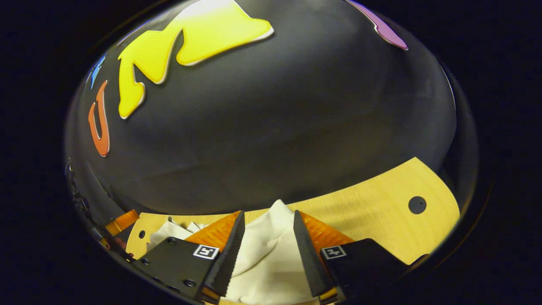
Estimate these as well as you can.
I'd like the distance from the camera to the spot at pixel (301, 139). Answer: 224mm
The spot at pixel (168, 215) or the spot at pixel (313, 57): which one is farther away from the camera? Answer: the spot at pixel (168, 215)
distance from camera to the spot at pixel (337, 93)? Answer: 182mm
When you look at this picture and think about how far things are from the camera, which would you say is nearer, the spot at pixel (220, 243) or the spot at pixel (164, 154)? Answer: the spot at pixel (220, 243)
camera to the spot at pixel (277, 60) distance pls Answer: 159mm
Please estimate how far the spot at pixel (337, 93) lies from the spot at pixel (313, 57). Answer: 74mm
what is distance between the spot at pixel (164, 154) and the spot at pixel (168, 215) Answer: 327mm
